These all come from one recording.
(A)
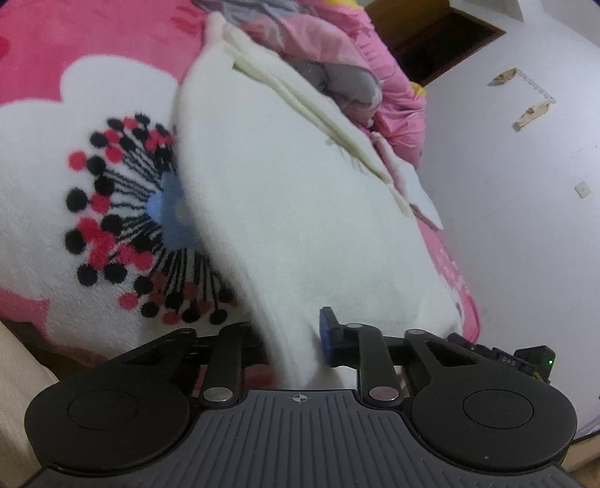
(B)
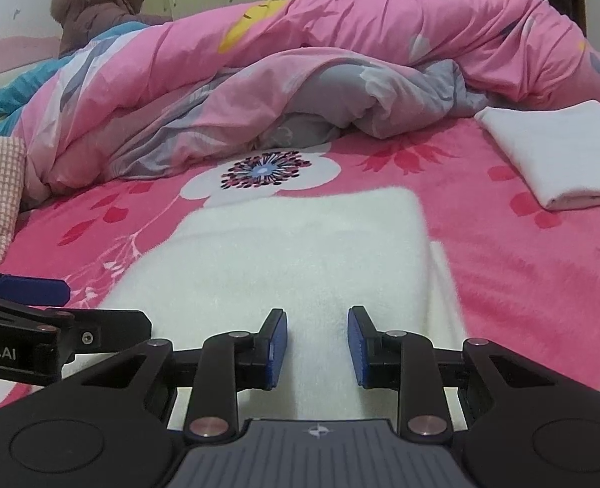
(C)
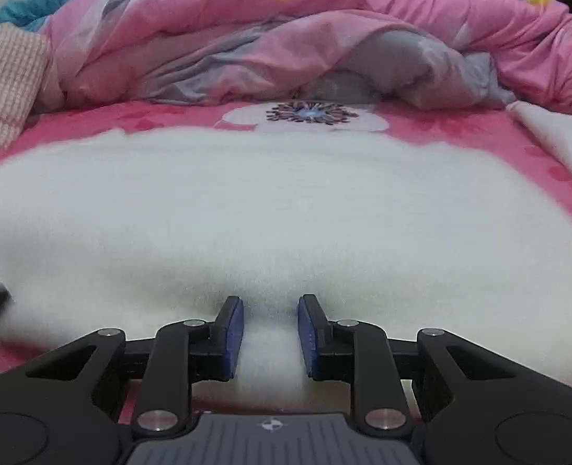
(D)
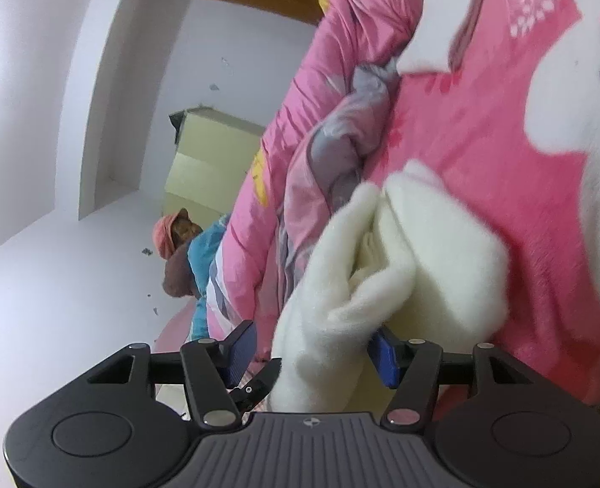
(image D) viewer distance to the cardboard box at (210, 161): 2472 mm.
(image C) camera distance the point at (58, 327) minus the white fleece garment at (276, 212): -54 mm.
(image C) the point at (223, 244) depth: 179 mm.
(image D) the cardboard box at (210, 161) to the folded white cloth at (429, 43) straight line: 2318 mm.
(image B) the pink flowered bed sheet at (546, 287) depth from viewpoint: 232 mm.
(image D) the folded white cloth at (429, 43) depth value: 384 mm.
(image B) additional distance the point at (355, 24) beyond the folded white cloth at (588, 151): 222 mm.
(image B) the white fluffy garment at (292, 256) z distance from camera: 215 mm.
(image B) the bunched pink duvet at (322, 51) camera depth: 527 mm.
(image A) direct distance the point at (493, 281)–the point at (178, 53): 1659 mm.
